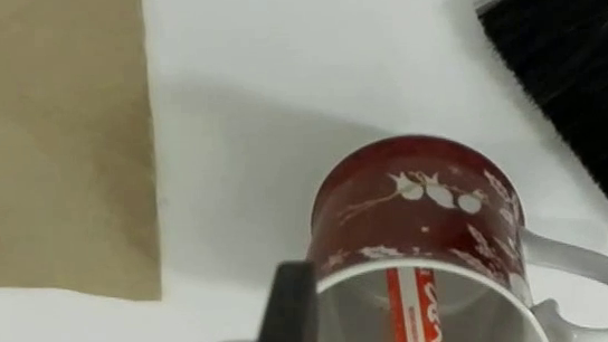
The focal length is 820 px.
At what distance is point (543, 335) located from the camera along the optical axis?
10.04 inches

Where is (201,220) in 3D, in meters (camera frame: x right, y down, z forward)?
(-0.044, 0.022, 0.361)

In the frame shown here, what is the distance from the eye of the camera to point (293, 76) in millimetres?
324

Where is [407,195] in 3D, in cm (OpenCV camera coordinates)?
(3.7, 0.9, 29.1)

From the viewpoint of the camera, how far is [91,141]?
348 millimetres

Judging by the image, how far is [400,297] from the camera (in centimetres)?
30.1

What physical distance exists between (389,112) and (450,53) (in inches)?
1.35

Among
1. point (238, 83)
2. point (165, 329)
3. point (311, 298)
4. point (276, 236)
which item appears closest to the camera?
point (311, 298)

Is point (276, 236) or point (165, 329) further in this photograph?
point (165, 329)

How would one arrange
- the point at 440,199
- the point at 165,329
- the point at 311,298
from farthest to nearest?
the point at 165,329, the point at 440,199, the point at 311,298

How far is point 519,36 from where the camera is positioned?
28.6cm

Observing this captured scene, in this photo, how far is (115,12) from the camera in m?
0.322

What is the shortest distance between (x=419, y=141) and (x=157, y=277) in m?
0.137

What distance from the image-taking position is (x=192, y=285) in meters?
0.378

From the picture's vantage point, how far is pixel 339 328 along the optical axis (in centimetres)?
32.8

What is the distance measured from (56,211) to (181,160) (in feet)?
0.204

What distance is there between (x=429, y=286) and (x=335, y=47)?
0.321 ft

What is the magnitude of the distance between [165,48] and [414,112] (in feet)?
0.327

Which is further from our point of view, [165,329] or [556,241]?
[165,329]

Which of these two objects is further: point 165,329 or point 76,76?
point 165,329

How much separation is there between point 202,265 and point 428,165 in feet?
0.394

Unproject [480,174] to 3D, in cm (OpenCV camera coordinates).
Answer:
(7.0, 0.2, 31.9)

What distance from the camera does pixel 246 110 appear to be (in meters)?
0.334
